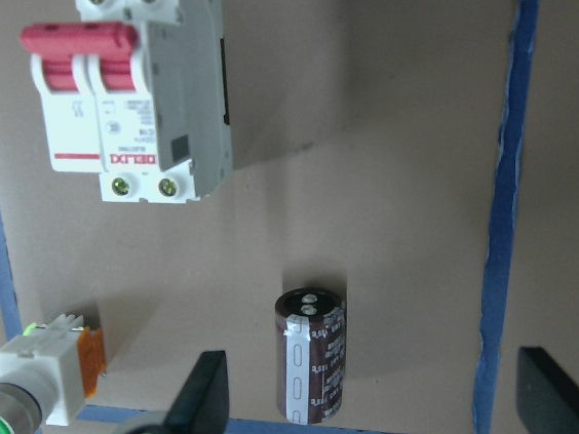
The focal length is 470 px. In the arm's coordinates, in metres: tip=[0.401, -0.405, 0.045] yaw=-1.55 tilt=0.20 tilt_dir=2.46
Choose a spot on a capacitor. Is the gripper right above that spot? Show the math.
Capacitor: at (311, 315)
Spot straight below the gripper: (374, 283)
Gap right in the image ≈ -0.025 m
Gap up in the image ≈ -0.004 m
Image right, in the arm's axes = (cos(yaw), sin(yaw)) = (cos(-1.55), sin(-1.55)) = (0.021, -1.000)
Image up, in the arm's axes = (-sin(yaw), cos(yaw)) = (1.000, 0.021)
Move = gap right * image right + gap up * image up = -0.025 * (0.021, -1.000) + (-0.004) * (1.000, 0.021) = (-0.005, 0.025) m
New position = tip + move = (0.401, -0.405) + (-0.005, 0.025) = (0.396, -0.380) m
Length of the move = sqrt((-0.005)^2 + 0.025^2) = 0.025 m
Lined up (within 0.02 m)? 0.025 >= 0.02, so no
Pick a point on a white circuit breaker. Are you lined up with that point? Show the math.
White circuit breaker: at (128, 79)
Spot straight below the gripper: (374, 283)
Gap right in the image ≈ -0.067 m
Gap up in the image ≈ 0.093 m
Image right, in the arm's axes = (cos(yaw), sin(yaw)) = (cos(-1.55), sin(-1.55)) = (0.021, -1.000)
Image up, in the arm's axes = (-sin(yaw), cos(yaw)) = (1.000, 0.021)
Move = gap right * image right + gap up * image up = -0.067 * (0.021, -1.000) + 0.093 * (1.000, 0.021) = (0.092, 0.069) m
New position = tip + move = (0.401, -0.405) + (0.092, 0.069) = (0.493, -0.336) m
Length of the move = sqrt(0.092^2 + 0.069^2) = 0.115 m
Lined up (within 0.02 m)? 0.115 >= 0.02, so no
